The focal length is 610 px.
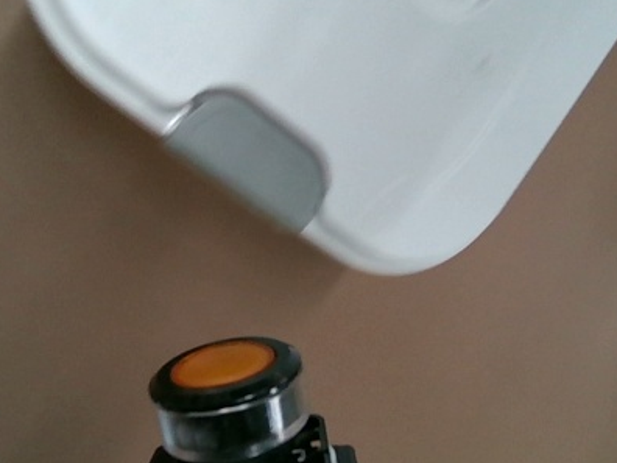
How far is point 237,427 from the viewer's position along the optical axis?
0.127 metres

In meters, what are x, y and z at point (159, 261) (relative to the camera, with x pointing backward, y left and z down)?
(-0.382, 0.095, 0.019)

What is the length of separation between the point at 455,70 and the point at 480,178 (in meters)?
0.050

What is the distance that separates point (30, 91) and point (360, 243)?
20.8cm

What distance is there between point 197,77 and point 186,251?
188mm

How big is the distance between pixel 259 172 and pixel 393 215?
6.6 cm

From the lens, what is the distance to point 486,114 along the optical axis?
0.272 metres

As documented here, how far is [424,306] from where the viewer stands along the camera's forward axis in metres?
0.473

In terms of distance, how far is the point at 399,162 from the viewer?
25.9 cm

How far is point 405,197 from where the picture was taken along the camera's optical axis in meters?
0.265

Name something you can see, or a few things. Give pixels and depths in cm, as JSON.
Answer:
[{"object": "orange cap", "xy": [228, 398], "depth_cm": 12.7}]

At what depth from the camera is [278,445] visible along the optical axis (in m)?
0.130

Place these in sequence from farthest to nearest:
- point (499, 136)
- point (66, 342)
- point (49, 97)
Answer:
point (66, 342), point (49, 97), point (499, 136)

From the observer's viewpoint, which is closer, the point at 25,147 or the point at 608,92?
the point at 25,147

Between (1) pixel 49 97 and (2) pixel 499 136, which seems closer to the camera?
(2) pixel 499 136

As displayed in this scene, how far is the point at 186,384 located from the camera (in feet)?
0.445

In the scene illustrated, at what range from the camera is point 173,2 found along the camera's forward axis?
0.207 m

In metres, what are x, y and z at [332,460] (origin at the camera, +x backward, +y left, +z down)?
(-0.142, -0.006, 0.055)
